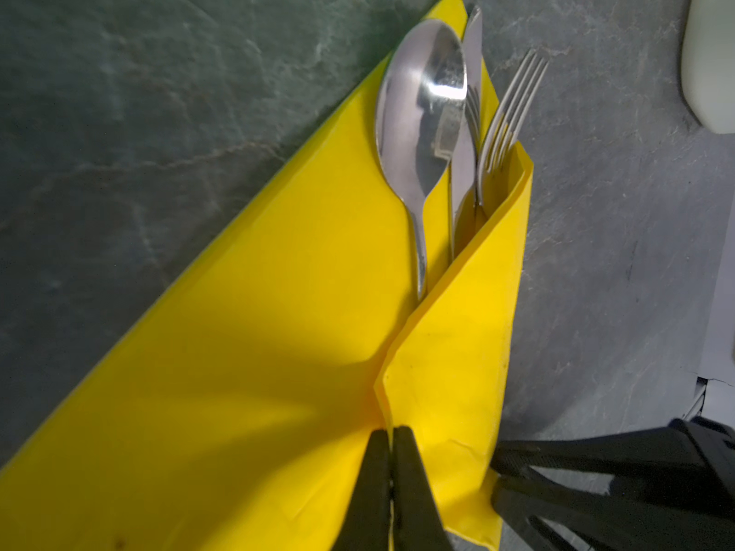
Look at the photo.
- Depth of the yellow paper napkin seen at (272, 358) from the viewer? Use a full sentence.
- The depth of the yellow paper napkin seen at (272, 358) is 0.087 m.
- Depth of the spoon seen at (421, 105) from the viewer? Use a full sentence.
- The depth of the spoon seen at (421, 105) is 0.090 m.
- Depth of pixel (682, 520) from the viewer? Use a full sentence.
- The depth of pixel (682, 520) is 0.101 m.
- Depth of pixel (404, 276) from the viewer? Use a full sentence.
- The depth of pixel (404, 276) is 0.108 m.
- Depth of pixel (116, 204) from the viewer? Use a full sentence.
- The depth of pixel (116, 204) is 0.069 m.
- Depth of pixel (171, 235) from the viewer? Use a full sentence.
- The depth of pixel (171, 235) is 0.075 m.
